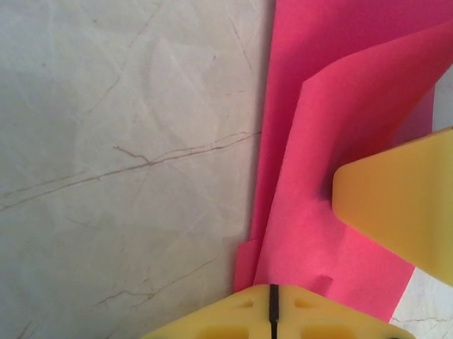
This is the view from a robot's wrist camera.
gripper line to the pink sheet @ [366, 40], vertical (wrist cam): 6.4 cm up
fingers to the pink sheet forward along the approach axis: 4.9 cm
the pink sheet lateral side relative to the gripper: right
